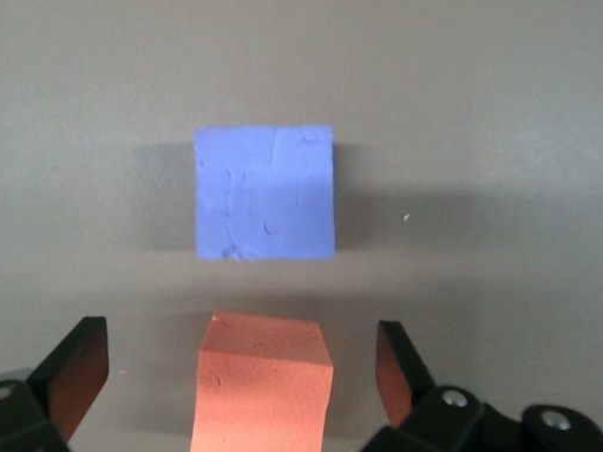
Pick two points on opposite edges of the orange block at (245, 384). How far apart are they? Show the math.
Actual size ≈ 5.9 cm
Endpoints: (196, 380), (331, 392)
Apparent size = √((331 - 196)² + (392 - 380)²) = 136 px
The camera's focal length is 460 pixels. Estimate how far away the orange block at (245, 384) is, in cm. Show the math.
Distance = focal length · actual size / apparent size = 460 · 5.9 / 136 = 20.0 cm
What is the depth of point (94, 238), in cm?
26.0
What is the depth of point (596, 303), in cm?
25.7
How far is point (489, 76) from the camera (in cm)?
26.0
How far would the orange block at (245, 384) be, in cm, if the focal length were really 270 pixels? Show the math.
Distance = focal length · actual size / apparent size = 270 · 5.9 / 136 = 11.7 cm
